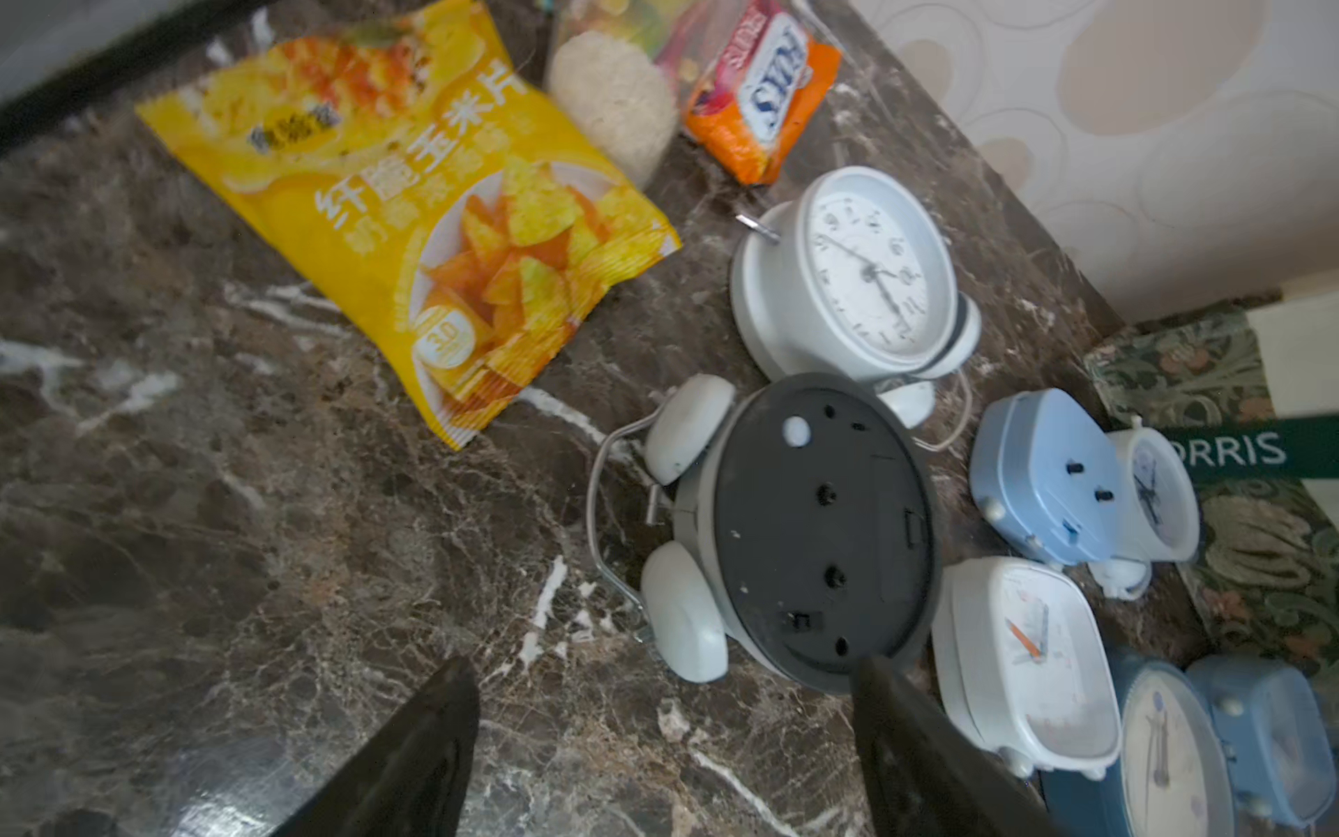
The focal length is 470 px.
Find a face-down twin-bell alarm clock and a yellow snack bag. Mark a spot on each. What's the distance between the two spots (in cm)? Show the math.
Face-down twin-bell alarm clock: pixel (818, 530), depth ≈ 18.4 cm
Yellow snack bag: pixel (413, 219), depth ≈ 16.6 cm
Gap across the image ≈ 18.4 cm
Depth gap = 18.4 − 16.6 = 1.8 cm
Straight-line distance = √(gap across the image² + depth gap²) = √(18.4² + 1.8²) = 18.5 cm
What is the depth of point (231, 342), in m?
0.164
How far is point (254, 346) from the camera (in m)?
0.166
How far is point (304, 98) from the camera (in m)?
0.173
